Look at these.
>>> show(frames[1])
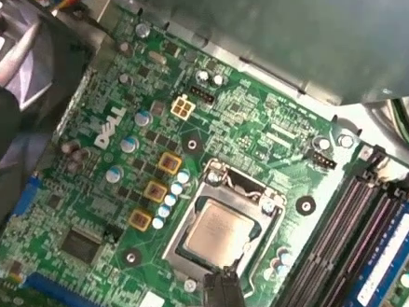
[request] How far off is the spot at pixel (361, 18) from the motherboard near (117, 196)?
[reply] They're about 16.1 cm apart.
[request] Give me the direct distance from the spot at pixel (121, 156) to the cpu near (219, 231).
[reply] Estimated: 7.1 cm.
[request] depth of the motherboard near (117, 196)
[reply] The motherboard near (117, 196) sits about 21.5 cm away.
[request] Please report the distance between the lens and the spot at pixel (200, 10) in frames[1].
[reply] 17.0 cm from the camera.
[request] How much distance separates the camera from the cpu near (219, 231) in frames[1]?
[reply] It's about 21.1 cm away.
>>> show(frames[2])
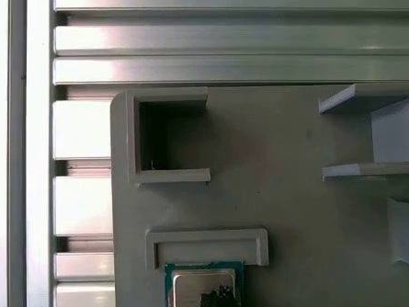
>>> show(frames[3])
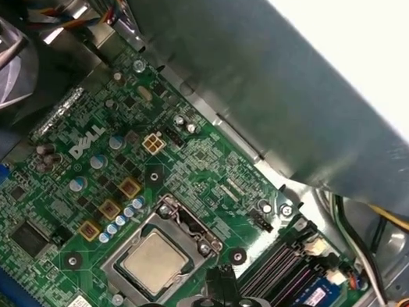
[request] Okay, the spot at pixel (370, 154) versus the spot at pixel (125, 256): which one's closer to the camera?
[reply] The spot at pixel (370, 154) sits closer.
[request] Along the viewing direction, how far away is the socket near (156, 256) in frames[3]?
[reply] That's 19.3 cm.
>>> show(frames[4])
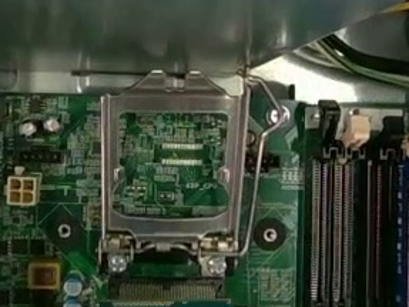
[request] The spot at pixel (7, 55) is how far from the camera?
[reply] The depth is 16.1 cm.
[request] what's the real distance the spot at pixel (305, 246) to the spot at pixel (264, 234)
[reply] Just about 1.6 cm.
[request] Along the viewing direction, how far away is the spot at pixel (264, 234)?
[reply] Maybe 21.4 cm.
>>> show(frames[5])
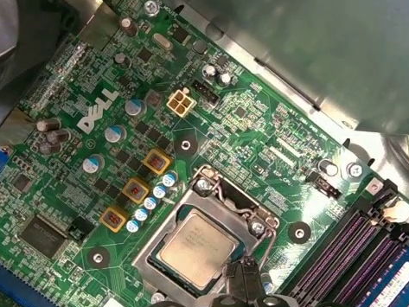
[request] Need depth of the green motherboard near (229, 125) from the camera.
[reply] Its depth is about 17.5 cm.
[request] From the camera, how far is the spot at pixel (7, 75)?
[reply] Depth: 12.1 cm.
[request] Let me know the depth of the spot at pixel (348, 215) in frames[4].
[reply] The depth is 21.5 cm.
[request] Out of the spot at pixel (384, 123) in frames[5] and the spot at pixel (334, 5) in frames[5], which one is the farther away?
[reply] The spot at pixel (384, 123) in frames[5] sits farther back.
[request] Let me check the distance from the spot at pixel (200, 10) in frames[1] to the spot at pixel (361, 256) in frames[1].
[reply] About 16.0 cm apart.
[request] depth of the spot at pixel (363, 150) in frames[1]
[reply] The camera is 21.4 cm from the spot at pixel (363, 150) in frames[1].
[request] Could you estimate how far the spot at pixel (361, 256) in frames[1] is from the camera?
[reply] Close to 21.1 cm.
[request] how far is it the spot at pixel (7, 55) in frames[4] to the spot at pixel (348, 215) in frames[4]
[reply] It comes to 13.3 cm.
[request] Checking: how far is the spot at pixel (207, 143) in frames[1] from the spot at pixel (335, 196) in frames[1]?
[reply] Around 8.1 cm.
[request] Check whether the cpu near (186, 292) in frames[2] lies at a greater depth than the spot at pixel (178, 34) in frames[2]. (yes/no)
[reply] No
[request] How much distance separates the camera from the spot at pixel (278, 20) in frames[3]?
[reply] Approximately 6.1 cm.
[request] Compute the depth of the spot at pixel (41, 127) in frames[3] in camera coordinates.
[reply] Looks like 19.4 cm.
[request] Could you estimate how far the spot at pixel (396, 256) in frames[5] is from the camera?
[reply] 16.7 cm from the camera.
